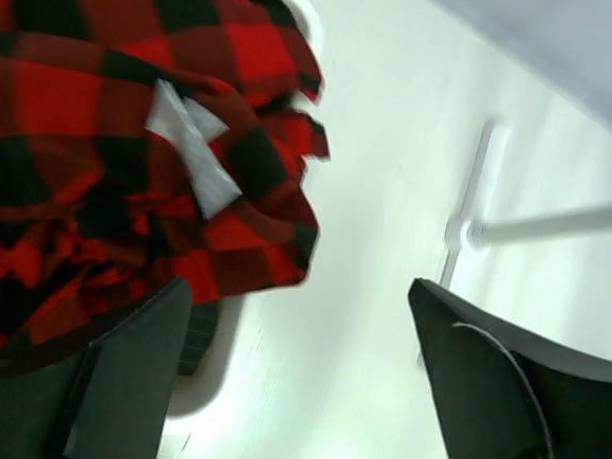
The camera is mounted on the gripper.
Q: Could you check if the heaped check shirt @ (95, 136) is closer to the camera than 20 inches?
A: yes
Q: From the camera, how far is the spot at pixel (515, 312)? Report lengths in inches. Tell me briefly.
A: The depth is 22.0 inches.
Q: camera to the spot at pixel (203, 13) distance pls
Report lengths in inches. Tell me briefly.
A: 9.2 inches from the camera.
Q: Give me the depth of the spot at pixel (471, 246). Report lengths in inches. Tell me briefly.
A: Somewhere near 20.7 inches.
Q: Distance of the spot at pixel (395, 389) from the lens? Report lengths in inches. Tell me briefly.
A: 19.1 inches.
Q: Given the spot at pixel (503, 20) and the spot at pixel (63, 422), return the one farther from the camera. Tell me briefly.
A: The farther one is the spot at pixel (503, 20).
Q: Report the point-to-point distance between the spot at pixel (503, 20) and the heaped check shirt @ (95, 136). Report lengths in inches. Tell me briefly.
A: It comes to 25.3 inches.
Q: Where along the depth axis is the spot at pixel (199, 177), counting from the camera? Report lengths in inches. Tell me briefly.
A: Close to 9.3 inches.
